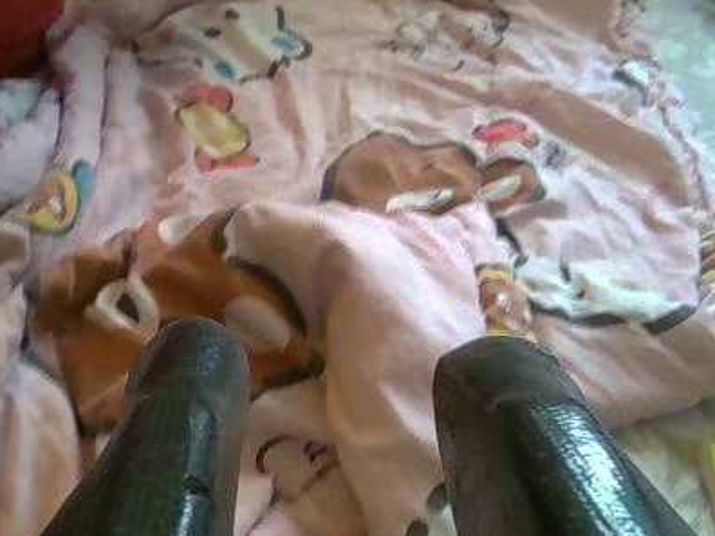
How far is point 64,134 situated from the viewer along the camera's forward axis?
52.6 cm

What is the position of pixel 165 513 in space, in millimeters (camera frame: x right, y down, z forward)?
(-17, 21, 61)

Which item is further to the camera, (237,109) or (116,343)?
(237,109)

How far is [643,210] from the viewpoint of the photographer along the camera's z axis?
0.684 metres

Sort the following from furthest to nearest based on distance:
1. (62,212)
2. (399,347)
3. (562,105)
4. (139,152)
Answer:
(562,105) > (139,152) > (62,212) > (399,347)

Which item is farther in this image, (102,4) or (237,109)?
(102,4)

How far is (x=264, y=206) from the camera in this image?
417 mm

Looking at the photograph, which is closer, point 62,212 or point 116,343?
point 116,343

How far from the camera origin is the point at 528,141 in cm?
72.3

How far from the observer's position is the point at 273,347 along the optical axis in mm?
401

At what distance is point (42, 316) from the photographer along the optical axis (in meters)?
0.382

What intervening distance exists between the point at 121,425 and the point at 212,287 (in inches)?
13.05

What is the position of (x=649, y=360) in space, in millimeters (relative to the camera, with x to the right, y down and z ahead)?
(186, 60, 485)

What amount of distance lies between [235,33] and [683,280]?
0.503 metres

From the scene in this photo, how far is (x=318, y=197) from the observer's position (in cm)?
58.5

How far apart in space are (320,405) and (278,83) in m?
0.432

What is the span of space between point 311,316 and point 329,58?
0.468 meters

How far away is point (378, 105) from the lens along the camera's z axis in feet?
2.412

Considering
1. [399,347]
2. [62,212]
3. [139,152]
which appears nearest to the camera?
[399,347]

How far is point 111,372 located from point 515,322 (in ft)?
0.809

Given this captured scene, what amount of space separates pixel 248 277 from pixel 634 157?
0.477 metres

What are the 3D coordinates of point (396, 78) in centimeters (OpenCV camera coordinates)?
(3.8, -19.7, 78.8)

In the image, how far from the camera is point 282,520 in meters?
0.358
